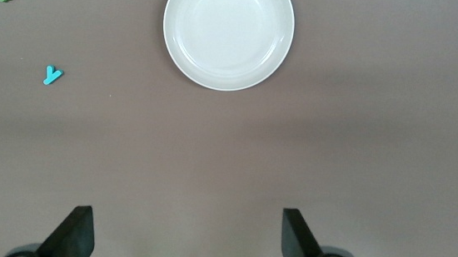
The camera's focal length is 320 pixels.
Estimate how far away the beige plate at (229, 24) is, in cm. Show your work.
Physical size ≈ 19.8 cm
Opposite edges: (163, 24), (294, 24)
Apparent size = 294 − 163 = 131 px
Depth = focal length × physical size ÷ apparent size = 320 × 19.8 ÷ 131 = 48.4 cm
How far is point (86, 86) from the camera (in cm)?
53.5
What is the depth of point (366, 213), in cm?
62.1
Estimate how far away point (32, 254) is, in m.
0.109
